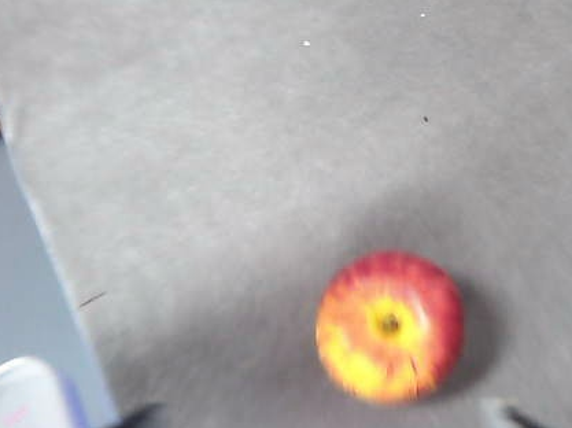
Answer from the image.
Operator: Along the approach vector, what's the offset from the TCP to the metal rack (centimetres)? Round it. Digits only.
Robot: can't see any metal rack
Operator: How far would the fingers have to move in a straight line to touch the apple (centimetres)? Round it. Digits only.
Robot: 16
